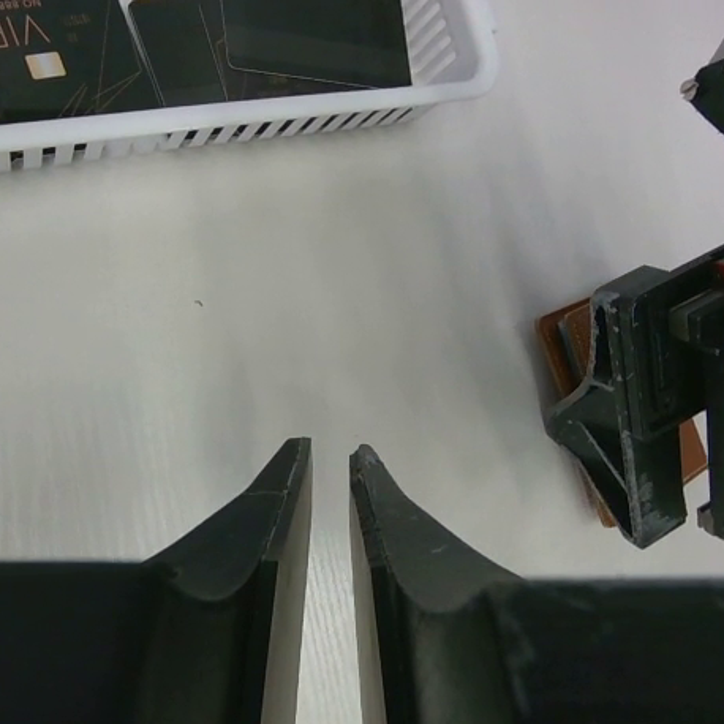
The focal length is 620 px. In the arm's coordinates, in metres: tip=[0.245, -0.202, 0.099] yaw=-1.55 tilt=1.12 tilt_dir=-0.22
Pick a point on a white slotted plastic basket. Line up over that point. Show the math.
White slotted plastic basket: pixel (449, 32)
Going straight down, the gripper lands at: (229, 473)
Error right in the image ≈ 0.080 m
Error up in the image ≈ 0.184 m
Image right, in the arm's axes = (cos(yaw), sin(yaw)) = (cos(-1.55), sin(-1.55)) = (0.021, -1.000)
Image up, in the arm's axes = (-sin(yaw), cos(yaw)) = (1.000, 0.021)
Move = error right * image right + error up * image up = 0.080 * (0.021, -1.000) + 0.184 * (1.000, 0.021) = (0.186, -0.076) m
Goal = tip + move = (0.245, -0.202) + (0.186, -0.076) = (0.431, -0.278) m
Length of the move = sqrt(0.186^2 + (-0.076)^2) = 0.201 m
Lined up before the move (within 0.02 m)? 0.201 >= 0.02, so no
